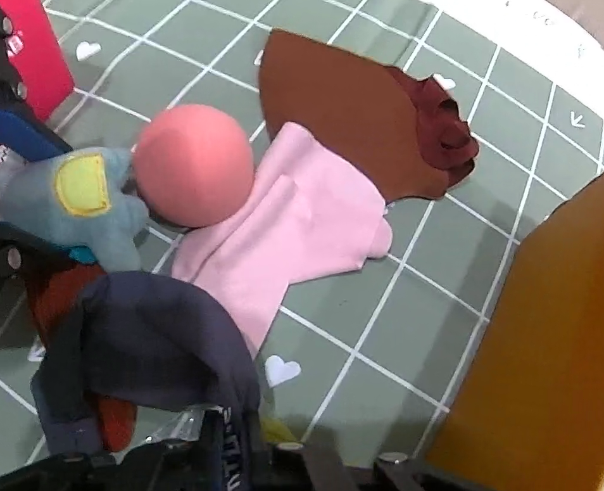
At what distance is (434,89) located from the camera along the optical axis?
0.248 metres

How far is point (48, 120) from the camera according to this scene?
0.230 m

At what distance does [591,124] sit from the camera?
0.937 ft

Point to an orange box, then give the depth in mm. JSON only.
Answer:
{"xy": [570, 327], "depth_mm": 140}

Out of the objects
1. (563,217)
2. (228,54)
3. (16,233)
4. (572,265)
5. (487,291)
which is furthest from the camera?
(228,54)

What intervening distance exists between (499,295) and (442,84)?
13.1 centimetres

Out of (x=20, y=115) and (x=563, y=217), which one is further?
(x=563, y=217)

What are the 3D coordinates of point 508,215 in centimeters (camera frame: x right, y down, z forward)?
(11.3, -1.9, 24.3)

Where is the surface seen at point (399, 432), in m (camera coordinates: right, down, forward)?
(0.044, 0.080, 0.194)

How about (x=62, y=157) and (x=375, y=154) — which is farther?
(x=375, y=154)

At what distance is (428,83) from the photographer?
249mm

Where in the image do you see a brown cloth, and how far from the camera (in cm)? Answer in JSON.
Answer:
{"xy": [342, 118], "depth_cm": 24.4}

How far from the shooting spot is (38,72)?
205mm

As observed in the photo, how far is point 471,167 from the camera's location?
23.6 centimetres

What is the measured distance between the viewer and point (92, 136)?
8.98 inches

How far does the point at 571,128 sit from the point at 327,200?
194 millimetres

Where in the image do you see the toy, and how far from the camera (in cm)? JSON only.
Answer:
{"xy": [77, 199], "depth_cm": 16.9}

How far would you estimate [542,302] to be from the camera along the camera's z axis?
171mm

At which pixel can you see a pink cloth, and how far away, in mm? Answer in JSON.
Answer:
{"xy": [292, 226], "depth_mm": 212}

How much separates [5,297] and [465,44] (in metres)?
0.315

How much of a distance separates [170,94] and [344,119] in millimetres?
94
